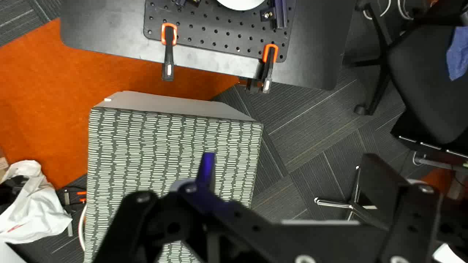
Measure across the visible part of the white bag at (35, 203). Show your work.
True size ≈ 33.7 cm
Edges: (35, 161), (35, 240)
Size in the image = 240 - 161 = 79 px
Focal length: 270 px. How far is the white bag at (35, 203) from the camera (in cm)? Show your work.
Depth = focal length × true size / size in the image = 270 × 33.7 / 79 = 115.2 cm
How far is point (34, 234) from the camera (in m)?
1.133
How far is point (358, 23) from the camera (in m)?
1.453
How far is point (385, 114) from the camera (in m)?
1.662
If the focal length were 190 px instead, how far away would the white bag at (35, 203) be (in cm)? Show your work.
Depth = focal length × true size / size in the image = 190 × 33.7 / 79 = 81.1 cm
